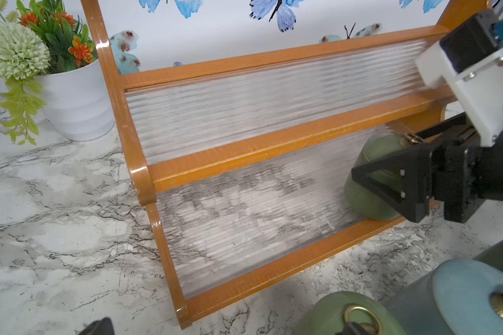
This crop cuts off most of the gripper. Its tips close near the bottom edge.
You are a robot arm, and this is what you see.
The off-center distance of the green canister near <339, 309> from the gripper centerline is 3.5in right.
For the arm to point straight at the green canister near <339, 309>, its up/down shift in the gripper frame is 2.5in down.
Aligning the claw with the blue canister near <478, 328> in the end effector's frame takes 7.1in right and 2.5in down.
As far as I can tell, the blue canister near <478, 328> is 6.5in from the camera.
